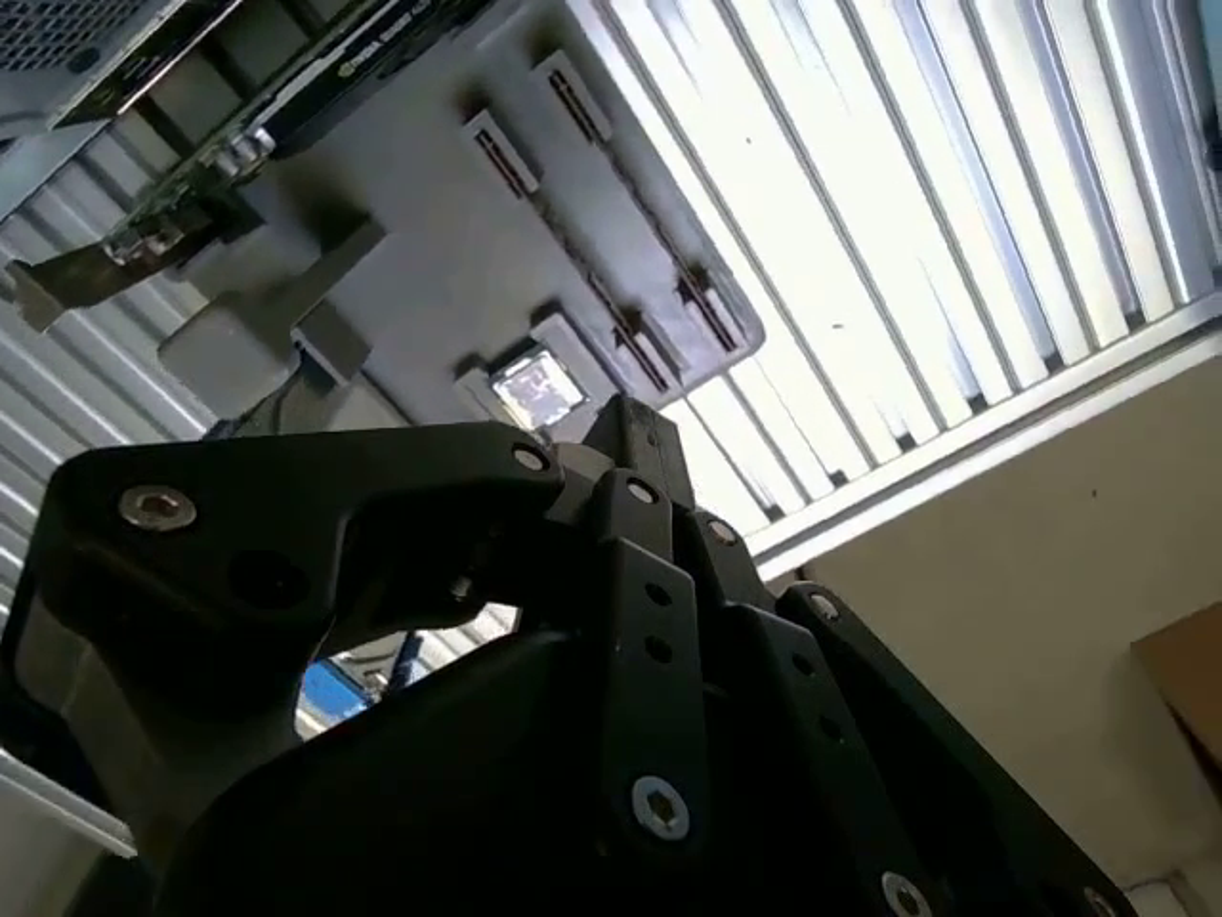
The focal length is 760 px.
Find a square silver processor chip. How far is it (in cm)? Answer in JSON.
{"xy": [537, 390], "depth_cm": 35.9}
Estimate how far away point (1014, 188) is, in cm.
33.1
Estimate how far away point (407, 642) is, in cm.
30.0
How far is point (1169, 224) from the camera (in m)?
0.340
